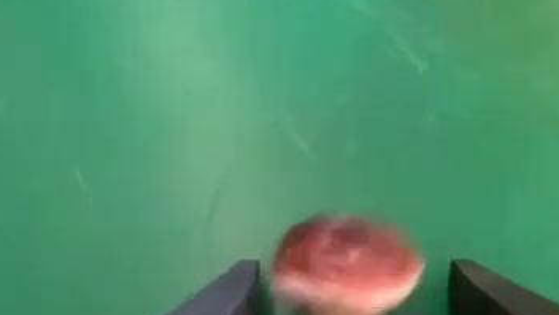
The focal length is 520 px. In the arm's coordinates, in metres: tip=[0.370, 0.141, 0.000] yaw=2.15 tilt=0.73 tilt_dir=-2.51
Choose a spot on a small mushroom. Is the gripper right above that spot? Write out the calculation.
Small mushroom: at (345, 299)
Spot straight below the gripper: (367, 291)
Offset right in the picture ≈ -0.004 m
Offset up in the picture ≈ -0.003 m
Picture right, in the arm's axes = (cos(yaw), sin(yaw)) = (cos(2.15), sin(2.15)) = (-0.547, 0.837)
Picture up, in the arm's axes = (-sin(yaw), cos(yaw)) = (-0.837, -0.547)
Move = offset right * picture right + offset up * picture up = -0.004 * (-0.547, 0.837) + (-0.003) * (-0.837, -0.547) = (0.005, -0.002) m
Target = tip + move = (0.370, 0.141) + (0.005, -0.002) = (0.375, 0.139) m
Distance to move = sqrt(0.005^2 + (-0.002)^2) = 0.005 m
Lined up (within 0.02 m)? 0.005 < 0.02, so yes
